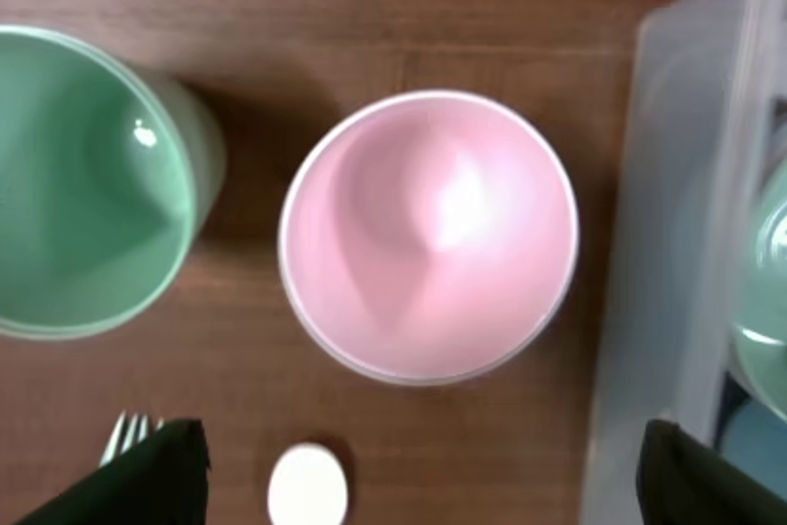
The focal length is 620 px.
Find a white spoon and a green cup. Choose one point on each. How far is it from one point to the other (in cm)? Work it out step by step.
White spoon: pixel (308, 499), depth ≈ 26.1 cm
Green cup: pixel (37, 155), depth ≈ 20.0 cm
Offset across the image ≈ 15.8 cm
Depth offset = 26.1 - 20.0 = 6.1 cm
Distance = sqrt(offset across the image^2 + depth offset^2) = sqrt(15.8^2 + 6.1^2) = 16.9 cm
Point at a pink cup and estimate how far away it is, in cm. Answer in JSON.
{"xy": [428, 241], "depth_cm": 24.2}
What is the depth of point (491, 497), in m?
0.275
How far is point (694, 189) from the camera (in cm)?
16.7
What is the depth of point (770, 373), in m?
0.230
